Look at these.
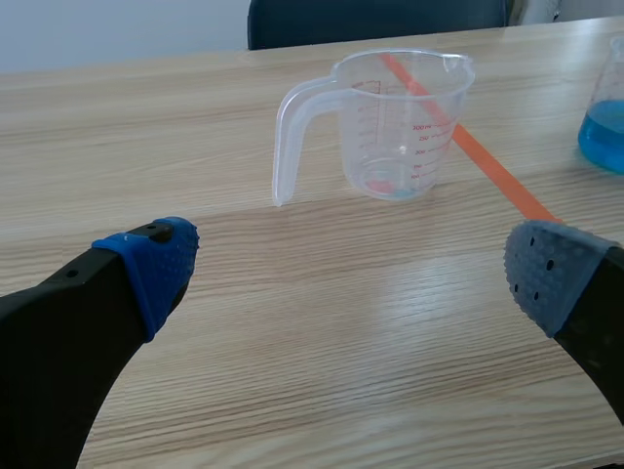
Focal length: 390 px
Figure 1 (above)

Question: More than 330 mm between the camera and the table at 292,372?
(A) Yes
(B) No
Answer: B

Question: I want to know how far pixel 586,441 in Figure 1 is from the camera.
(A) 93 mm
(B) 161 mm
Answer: B

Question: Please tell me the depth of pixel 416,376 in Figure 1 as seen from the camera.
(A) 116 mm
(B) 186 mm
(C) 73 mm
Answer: B

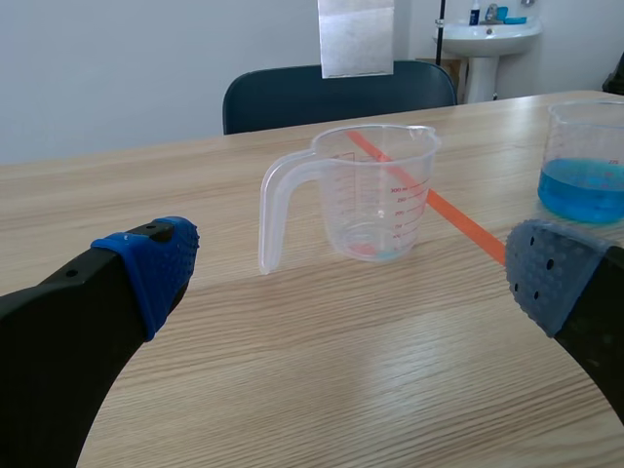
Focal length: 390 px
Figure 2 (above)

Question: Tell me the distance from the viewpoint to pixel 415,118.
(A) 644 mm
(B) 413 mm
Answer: A

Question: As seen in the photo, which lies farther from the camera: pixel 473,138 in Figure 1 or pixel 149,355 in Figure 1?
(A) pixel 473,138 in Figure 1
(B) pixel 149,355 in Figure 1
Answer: A

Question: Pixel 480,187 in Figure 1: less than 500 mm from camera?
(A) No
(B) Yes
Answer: B

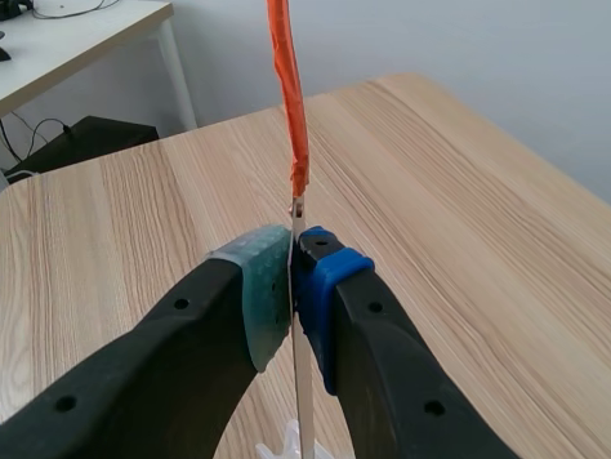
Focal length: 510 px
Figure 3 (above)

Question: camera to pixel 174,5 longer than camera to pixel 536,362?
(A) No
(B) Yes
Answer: B

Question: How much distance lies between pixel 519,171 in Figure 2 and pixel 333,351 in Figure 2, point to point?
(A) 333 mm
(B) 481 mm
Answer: A

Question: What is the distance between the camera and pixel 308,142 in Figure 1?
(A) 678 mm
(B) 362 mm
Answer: B

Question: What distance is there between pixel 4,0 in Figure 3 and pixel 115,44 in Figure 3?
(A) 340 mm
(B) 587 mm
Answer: A

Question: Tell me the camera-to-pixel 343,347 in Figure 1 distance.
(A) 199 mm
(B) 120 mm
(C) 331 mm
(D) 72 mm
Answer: A

